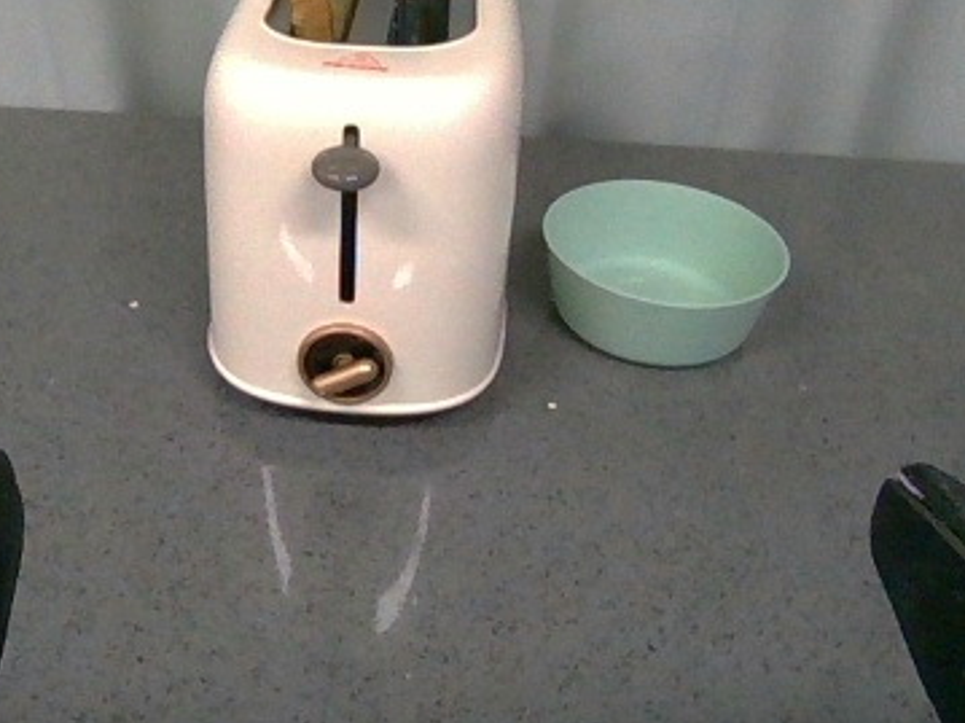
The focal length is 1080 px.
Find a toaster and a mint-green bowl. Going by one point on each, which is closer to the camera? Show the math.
Toaster: pixel (358, 149), depth ~ 39.2 cm
Mint-green bowl: pixel (670, 270), depth ~ 58.1 cm
Comparison: 39.2 < 58.1
Closer to the camera: toaster
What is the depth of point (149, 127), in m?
0.746
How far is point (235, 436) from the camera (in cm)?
47.0
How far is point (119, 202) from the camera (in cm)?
64.8
